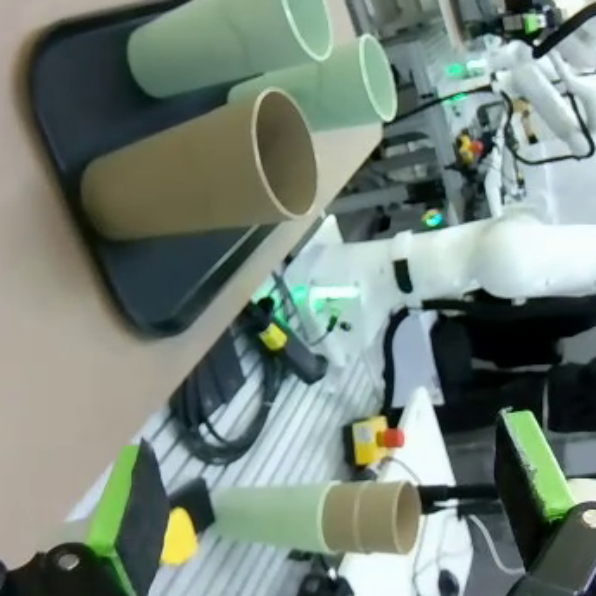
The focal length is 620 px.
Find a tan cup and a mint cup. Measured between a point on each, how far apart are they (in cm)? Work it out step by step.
Tan cup: pixel (234, 166), depth: about 35.6 cm
Mint cup: pixel (265, 23), depth: about 42.2 cm
Difference across the image: about 11.0 cm
Depth difference = 42.2 - 35.6 = 6.6 cm
Distance = sqrt(difference across the image^2 + depth difference^2) = sqrt(11.0^2 + 6.6^2) = 12.8 cm
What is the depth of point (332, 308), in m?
1.045
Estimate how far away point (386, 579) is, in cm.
92.6
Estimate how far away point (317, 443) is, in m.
0.967
